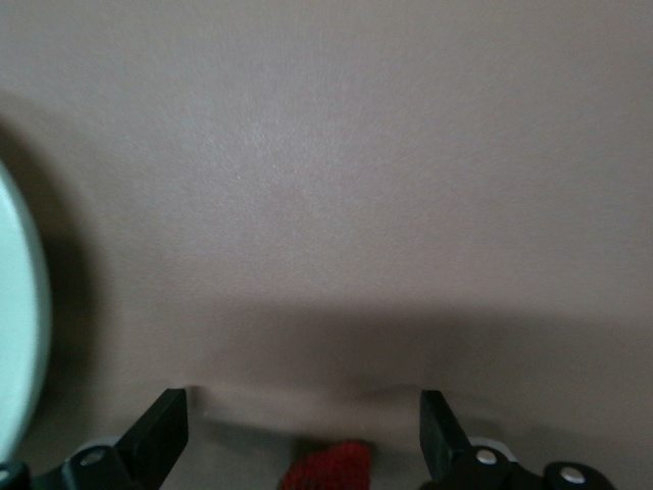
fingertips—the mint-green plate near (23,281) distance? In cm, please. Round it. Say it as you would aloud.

eleven centimetres

